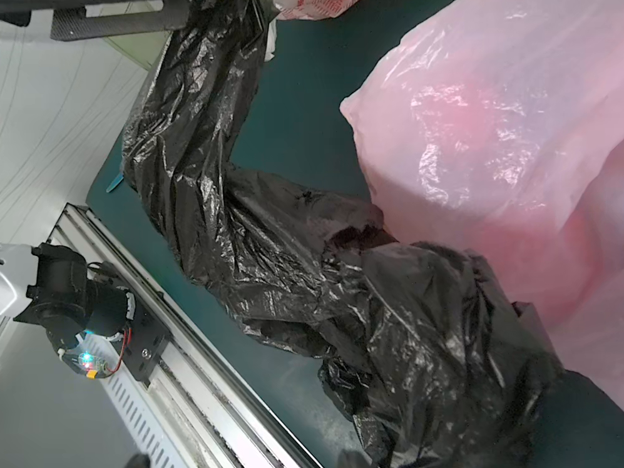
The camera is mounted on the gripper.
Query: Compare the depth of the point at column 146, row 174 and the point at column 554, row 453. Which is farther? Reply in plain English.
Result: The point at column 554, row 453 is further away.
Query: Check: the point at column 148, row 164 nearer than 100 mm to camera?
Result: No.
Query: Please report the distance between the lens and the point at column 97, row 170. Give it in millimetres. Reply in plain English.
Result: The camera is 736 mm from the point at column 97, row 170.
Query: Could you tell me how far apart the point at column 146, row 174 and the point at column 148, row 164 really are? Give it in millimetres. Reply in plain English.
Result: roughly 5 mm
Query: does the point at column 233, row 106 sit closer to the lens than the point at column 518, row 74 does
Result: Yes.
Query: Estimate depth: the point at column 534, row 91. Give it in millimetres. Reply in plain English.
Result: Somewhere near 265 mm.
